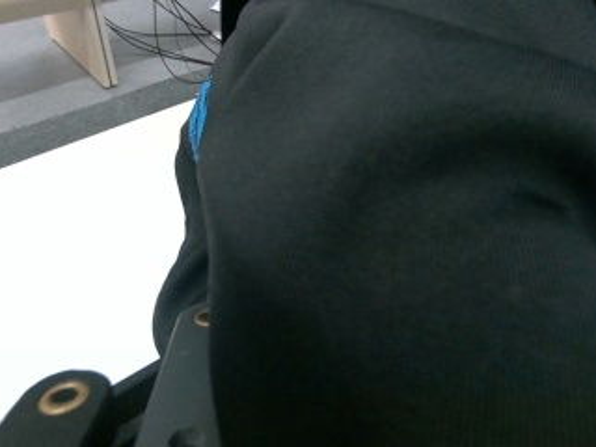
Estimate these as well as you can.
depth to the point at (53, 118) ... 146.2 centimeters
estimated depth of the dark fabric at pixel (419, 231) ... 6.3 centimeters
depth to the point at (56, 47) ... 179.5 centimeters
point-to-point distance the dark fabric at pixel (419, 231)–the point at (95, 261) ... 33.9 centimeters
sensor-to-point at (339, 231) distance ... 6.4 centimeters
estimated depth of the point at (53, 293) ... 31.5 centimeters
